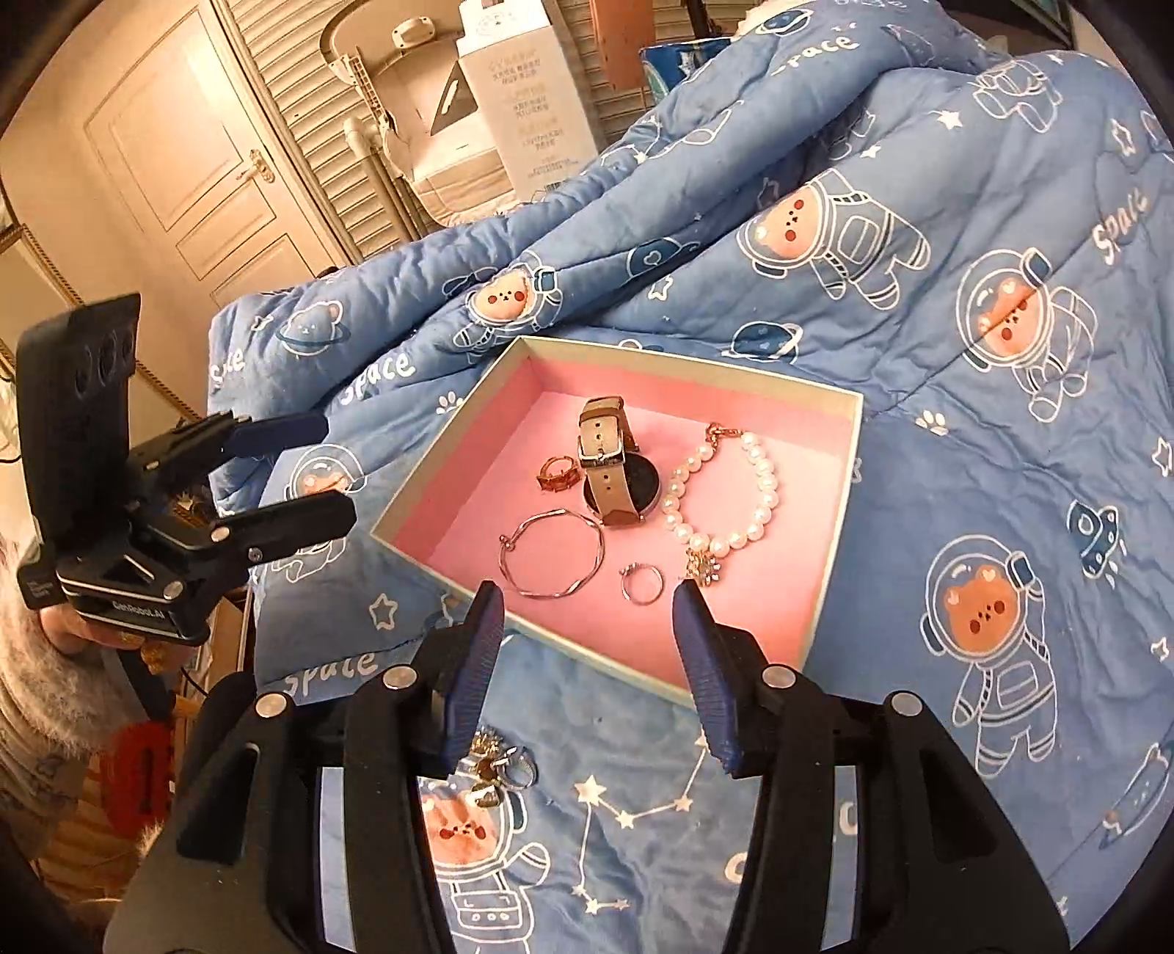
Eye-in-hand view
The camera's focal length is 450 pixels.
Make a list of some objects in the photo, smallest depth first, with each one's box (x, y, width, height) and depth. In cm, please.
1. gold keychain: [470, 726, 68, 82]; 17.0 cm
2. silver ring: [491, 746, 48, 46]; 17.3 cm
3. wrist watch: [578, 396, 65, 131]; 19.3 cm
4. white pearl bracelet: [660, 423, 120, 163]; 20.7 cm
5. rose gold ring: [537, 456, 45, 36]; 25.2 cm
6. pink open box: [373, 338, 489, 361]; 26.9 cm

